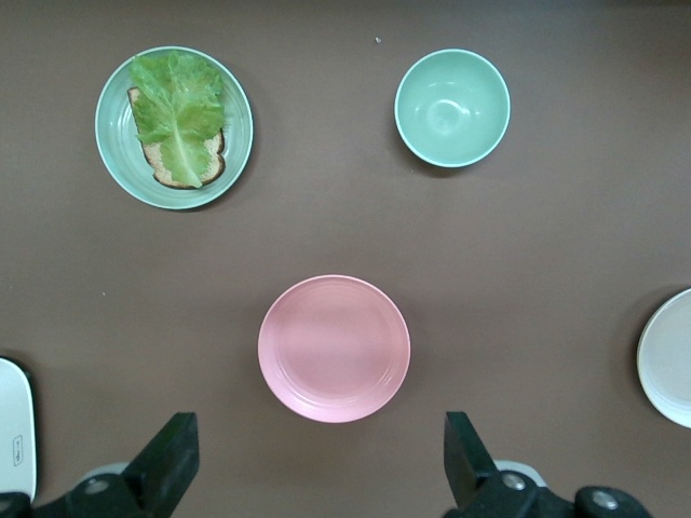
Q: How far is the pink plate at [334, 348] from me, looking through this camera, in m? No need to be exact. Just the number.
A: 0.56
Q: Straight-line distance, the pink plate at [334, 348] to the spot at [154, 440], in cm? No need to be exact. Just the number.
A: 44
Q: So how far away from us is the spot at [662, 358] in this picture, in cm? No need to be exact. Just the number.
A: 54
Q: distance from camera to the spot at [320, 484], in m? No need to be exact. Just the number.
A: 0.59
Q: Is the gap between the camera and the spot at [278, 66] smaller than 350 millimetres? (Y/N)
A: N
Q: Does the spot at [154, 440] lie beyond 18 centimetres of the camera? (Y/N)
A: N
